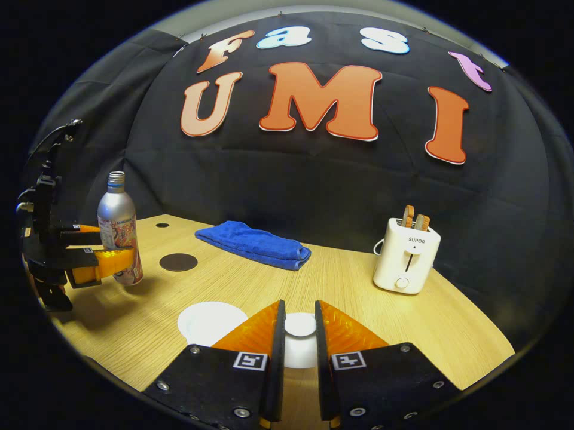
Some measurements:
[request] So which is further, the spot at pixel x=142, y=240 or the teacup lid at x=301, y=325?
[reply] The spot at pixel x=142, y=240.
[request] The toaster at x=406, y=255 is how far from the dark round coaster at x=178, y=262?
[reply] Approx. 525 millimeters.
[request] Could you estimate how far the dark round coaster at x=178, y=262 is from the camera?
[reply] Approx. 409 millimeters.
[request] closer one? the folded blue towel at x=254, y=243 / the toaster at x=406, y=255
[reply] The toaster.
